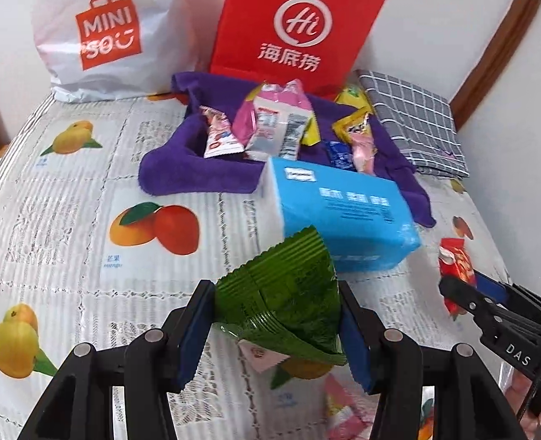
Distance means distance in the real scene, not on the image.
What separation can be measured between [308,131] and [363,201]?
0.391 ft

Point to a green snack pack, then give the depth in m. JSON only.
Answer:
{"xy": [289, 298], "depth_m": 0.099}

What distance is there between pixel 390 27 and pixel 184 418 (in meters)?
0.683

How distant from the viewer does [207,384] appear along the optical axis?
0.488 ft

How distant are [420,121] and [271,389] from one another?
0.595m

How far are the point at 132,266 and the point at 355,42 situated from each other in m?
0.428

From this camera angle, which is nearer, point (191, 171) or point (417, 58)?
point (191, 171)

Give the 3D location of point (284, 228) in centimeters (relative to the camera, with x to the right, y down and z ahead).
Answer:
(1.0, 0.6, 18.3)

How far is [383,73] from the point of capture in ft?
1.599

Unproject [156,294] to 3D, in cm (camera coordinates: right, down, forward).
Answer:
(-8.8, 5.7, 17.8)

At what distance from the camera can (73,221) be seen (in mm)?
184

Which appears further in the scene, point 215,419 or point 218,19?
point 218,19

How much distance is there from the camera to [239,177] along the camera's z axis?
24.3 cm

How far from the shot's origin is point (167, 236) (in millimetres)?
209

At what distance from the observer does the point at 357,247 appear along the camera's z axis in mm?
210

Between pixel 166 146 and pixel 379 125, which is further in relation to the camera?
pixel 379 125

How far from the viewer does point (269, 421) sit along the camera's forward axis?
143 millimetres

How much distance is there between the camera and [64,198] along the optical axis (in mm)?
192
